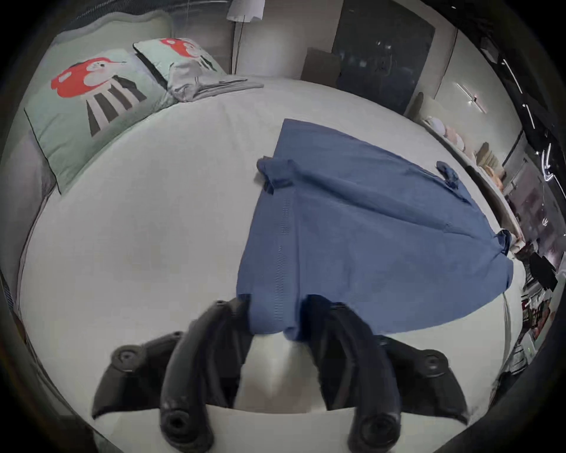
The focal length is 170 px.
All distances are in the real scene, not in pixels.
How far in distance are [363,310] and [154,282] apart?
0.183 meters

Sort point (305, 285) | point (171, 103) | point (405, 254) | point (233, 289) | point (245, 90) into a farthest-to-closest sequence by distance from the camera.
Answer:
point (245, 90), point (171, 103), point (405, 254), point (305, 285), point (233, 289)

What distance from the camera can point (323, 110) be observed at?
0.387m

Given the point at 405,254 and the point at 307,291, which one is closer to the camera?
the point at 307,291

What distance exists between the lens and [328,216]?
0.591 feet

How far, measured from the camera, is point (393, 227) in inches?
7.37

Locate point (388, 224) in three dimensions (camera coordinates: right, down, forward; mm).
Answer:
(136, -3, 189)

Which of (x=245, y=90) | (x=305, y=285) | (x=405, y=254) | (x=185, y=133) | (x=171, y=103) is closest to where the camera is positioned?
(x=305, y=285)

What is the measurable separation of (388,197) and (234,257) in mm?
214

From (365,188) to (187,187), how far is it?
0.723ft

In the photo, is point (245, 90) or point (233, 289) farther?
point (245, 90)

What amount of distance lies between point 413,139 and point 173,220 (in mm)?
755

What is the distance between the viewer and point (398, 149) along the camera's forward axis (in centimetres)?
32.5

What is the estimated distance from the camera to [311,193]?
0.191 metres

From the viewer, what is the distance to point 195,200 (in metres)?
0.152

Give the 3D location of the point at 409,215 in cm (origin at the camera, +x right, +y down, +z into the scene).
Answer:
(18.7, -1.6, 20.2)

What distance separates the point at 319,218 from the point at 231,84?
2.047 ft

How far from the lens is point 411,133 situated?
1.732ft

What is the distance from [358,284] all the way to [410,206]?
165 millimetres

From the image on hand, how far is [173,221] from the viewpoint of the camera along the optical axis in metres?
0.136

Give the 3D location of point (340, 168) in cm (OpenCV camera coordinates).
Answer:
(8.3, -8.3, 22.4)

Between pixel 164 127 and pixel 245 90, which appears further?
pixel 245 90

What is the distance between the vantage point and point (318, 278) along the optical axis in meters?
0.143
